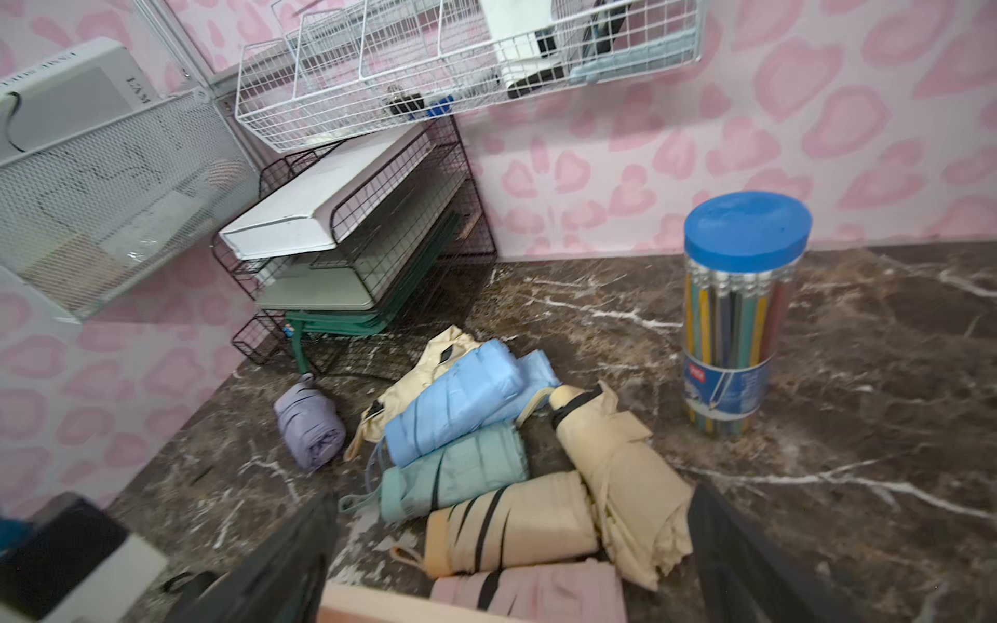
(1) How much should the claw move across and up or down to aim at the blue lid? (in m) Count left and up as positive.
Solution: -0.153, 0.033
(2) Does the TCP fall short of the blue lid after 0.32 meters along its heading?
Solution: no
